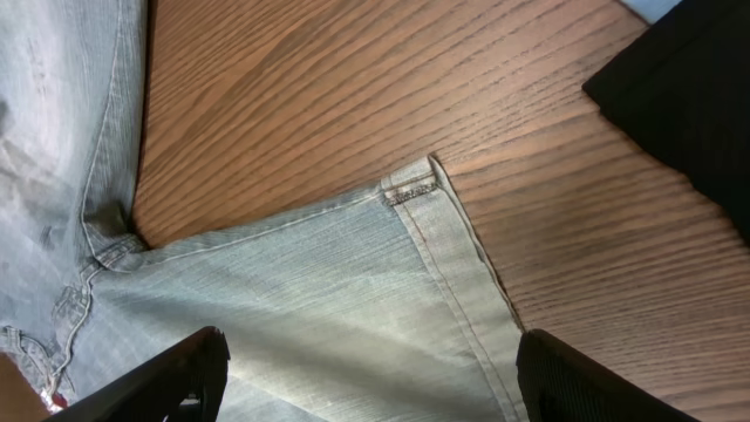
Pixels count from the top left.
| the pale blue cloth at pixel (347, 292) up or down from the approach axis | down |
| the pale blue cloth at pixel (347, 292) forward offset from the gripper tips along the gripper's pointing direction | 15.2 centimetres |
